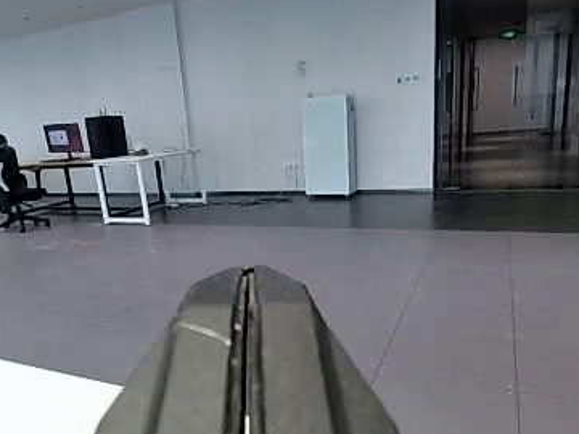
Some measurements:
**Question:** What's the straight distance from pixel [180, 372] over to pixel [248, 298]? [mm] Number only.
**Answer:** 20

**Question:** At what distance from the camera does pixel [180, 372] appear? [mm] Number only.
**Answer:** 65

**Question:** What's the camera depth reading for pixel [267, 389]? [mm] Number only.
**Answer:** 64

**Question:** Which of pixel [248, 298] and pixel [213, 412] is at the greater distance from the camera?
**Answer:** pixel [248, 298]

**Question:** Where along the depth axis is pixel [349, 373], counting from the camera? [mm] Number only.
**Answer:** 68

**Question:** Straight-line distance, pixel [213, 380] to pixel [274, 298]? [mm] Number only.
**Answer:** 19

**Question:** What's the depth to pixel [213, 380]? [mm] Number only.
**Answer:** 65

